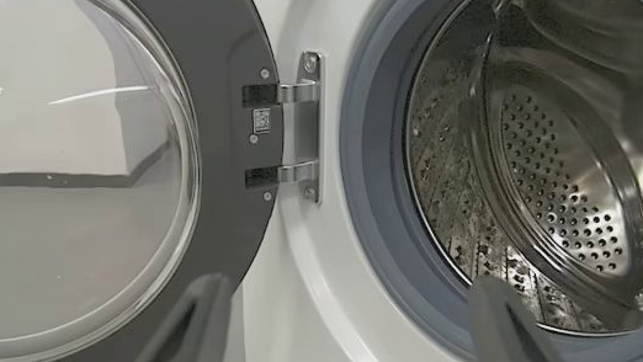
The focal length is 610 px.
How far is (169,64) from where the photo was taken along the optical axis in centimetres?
43.9

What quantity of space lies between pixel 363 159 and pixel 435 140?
0.229m

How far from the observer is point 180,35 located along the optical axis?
17.63 inches

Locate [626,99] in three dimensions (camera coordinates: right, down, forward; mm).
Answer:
(336, -91, 671)

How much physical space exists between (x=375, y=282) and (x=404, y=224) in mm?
60

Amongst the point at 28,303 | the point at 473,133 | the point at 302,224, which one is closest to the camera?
the point at 28,303

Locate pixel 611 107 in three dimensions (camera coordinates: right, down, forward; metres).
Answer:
(0.325, -0.083, 0.683)

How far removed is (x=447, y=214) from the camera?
28.57 inches

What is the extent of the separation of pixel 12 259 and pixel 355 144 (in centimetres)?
27.5

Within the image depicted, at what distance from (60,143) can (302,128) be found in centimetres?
20.7

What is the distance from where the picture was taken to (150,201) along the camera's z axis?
0.462m

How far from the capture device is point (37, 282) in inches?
16.99

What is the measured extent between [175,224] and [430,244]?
23.4 centimetres

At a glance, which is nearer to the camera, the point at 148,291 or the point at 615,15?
the point at 148,291

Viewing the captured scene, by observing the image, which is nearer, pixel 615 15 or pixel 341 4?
pixel 341 4

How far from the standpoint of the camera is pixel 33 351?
0.450m

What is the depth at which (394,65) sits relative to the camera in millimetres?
500

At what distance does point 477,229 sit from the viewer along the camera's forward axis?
0.748m

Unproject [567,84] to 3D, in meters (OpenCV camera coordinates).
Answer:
(0.281, -0.112, 0.700)

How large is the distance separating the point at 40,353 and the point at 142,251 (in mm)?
107

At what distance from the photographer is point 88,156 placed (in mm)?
420

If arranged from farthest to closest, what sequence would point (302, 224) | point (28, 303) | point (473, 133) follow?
point (473, 133), point (302, 224), point (28, 303)

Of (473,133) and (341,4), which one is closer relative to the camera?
(341,4)
